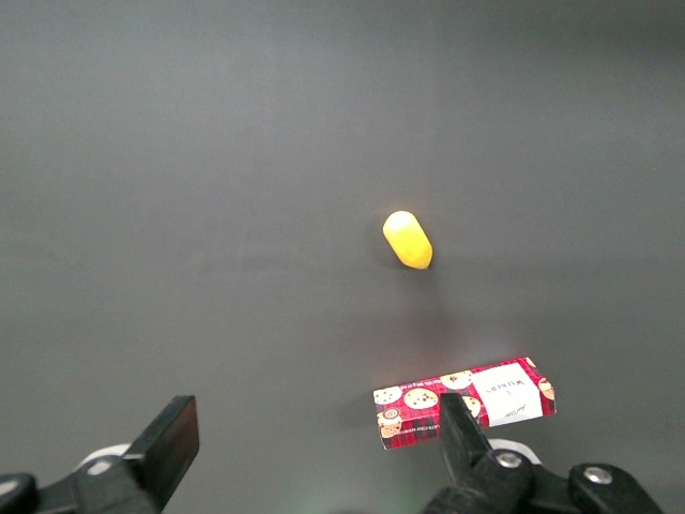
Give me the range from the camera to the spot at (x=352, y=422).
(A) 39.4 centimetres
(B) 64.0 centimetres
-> B
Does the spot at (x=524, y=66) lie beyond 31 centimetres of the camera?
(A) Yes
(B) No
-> A
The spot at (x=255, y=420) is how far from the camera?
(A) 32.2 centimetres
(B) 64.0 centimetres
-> B
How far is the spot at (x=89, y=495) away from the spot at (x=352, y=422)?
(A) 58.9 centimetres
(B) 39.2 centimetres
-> A
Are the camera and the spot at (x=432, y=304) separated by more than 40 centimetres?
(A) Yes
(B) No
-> A
